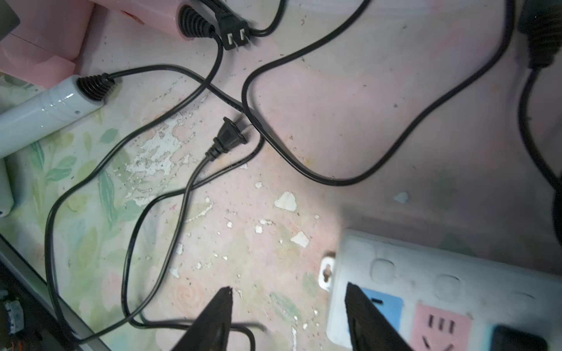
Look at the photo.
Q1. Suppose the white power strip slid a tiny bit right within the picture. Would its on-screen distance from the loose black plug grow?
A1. Yes

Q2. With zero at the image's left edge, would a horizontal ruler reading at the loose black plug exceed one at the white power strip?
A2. No

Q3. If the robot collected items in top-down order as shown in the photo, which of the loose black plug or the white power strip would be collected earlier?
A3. The loose black plug

